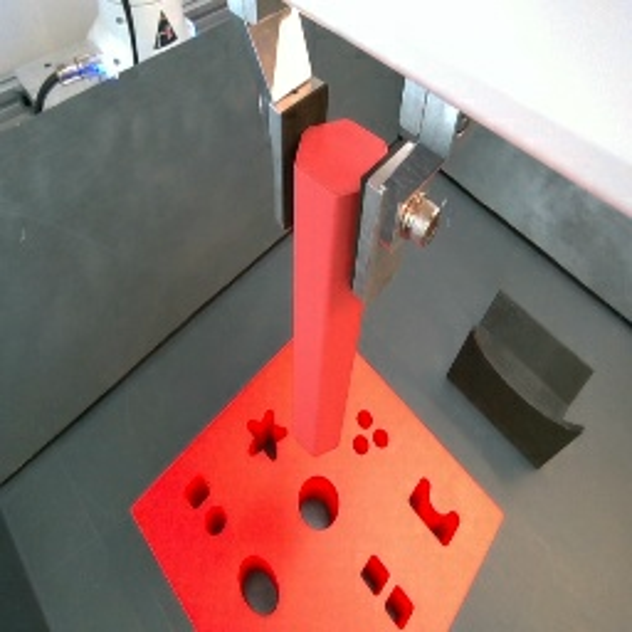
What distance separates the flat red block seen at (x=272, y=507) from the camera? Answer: Maybe 32.6 centimetres.
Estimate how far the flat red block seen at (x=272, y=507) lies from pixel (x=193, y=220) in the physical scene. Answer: 26.3 centimetres or so.
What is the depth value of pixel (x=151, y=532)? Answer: I'd say 31.2 centimetres.
